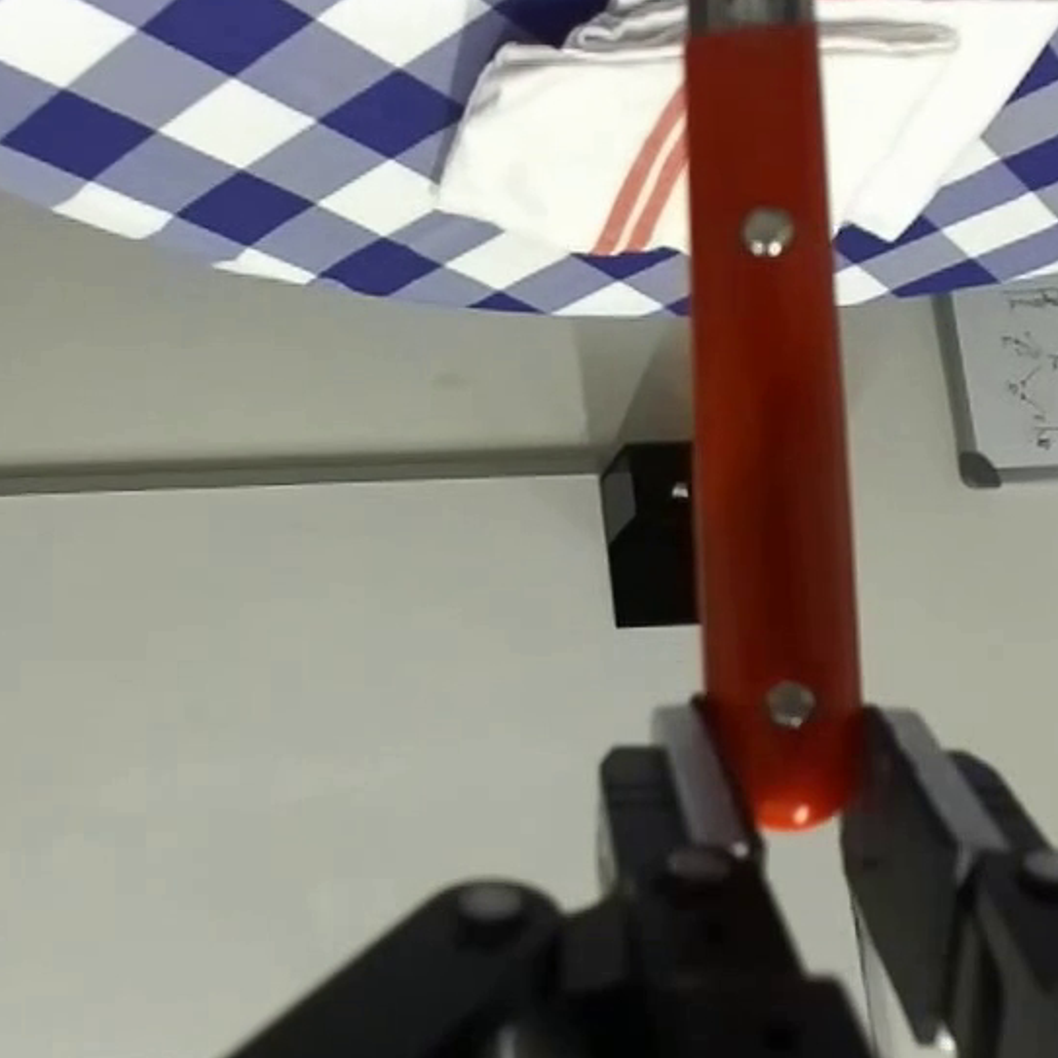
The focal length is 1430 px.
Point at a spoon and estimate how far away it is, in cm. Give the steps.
Location: (770, 431)
Opposite edges: (692, 390), (842, 382)
Size in the image = √((842 - 692)² + (390 - 382)²) = 150 px
Real size ≈ 1.7 cm
Distance from the camera = focal length × real size / size in the image = 1430 × 1.7 / 150 = 16.2 cm
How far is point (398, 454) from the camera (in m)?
1.347
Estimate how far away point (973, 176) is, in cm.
61.6
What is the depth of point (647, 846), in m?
0.139
